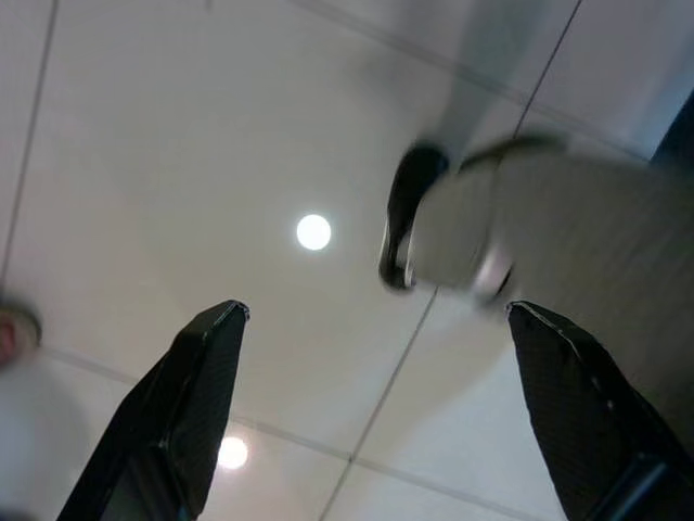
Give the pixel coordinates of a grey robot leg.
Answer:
(519, 250)

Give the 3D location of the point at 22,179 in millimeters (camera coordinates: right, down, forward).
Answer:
(-424, -108, 574)

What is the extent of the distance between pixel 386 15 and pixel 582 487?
533mm

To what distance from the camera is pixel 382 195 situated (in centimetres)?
55.9

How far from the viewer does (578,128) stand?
531mm

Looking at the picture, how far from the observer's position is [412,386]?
2.047 ft

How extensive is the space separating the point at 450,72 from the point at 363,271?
0.27m

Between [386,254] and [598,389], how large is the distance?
50.5 cm

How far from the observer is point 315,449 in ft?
2.20

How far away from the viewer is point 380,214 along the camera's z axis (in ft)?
1.86

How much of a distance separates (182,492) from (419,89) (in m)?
0.52

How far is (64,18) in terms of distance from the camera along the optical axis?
52.7 centimetres

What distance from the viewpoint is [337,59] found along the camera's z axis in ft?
1.69

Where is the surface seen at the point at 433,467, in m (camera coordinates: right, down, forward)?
(0.126, 0.306, 0.662)

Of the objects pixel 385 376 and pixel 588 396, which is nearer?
pixel 588 396

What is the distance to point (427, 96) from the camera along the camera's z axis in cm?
52.6

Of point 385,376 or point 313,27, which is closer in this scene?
point 313,27

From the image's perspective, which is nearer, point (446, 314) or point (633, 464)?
point (633, 464)
